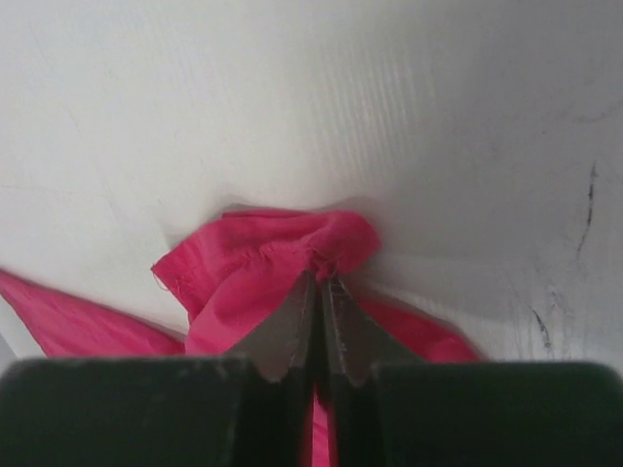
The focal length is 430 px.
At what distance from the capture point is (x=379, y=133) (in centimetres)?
11.9

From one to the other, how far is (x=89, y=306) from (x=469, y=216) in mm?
319

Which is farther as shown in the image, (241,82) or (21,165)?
(21,165)

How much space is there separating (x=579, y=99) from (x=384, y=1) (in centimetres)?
5.0

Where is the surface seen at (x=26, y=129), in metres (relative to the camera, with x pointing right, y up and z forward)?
(-0.170, 0.062, 0.258)

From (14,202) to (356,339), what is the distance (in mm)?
347

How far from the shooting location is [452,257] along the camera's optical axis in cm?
12.4

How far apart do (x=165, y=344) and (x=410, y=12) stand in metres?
0.244

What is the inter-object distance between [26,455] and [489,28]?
10.4 centimetres

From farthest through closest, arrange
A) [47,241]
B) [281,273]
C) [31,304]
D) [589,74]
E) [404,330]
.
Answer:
[31,304] → [47,241] → [281,273] → [404,330] → [589,74]

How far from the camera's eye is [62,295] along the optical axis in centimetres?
37.4

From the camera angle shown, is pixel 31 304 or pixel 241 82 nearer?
pixel 241 82

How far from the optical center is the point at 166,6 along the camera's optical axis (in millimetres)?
144

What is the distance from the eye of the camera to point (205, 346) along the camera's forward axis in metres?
0.187

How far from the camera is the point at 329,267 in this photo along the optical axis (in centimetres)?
14.1

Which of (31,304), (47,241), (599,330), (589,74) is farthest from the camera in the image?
(31,304)

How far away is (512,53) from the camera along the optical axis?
91mm

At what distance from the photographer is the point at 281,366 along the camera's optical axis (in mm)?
72

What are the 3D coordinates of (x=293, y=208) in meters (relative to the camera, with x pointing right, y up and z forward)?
(-0.006, 0.009, 0.154)

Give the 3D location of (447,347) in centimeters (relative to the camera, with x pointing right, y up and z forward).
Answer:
(4.3, -3.6, 13.3)

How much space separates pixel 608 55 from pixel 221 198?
135 millimetres

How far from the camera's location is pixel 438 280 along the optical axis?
131 millimetres

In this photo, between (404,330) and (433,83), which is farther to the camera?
(404,330)
